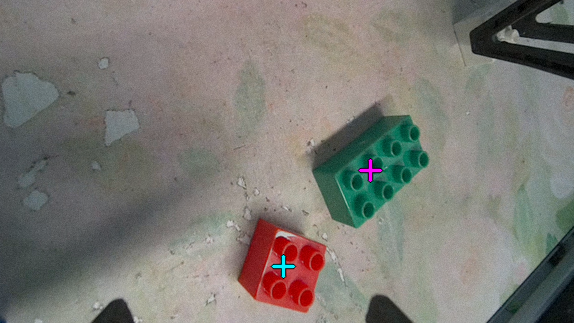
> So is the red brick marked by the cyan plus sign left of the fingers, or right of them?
right
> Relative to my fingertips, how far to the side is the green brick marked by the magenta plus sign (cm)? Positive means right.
6.2
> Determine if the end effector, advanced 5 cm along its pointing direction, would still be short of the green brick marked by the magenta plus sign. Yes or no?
yes
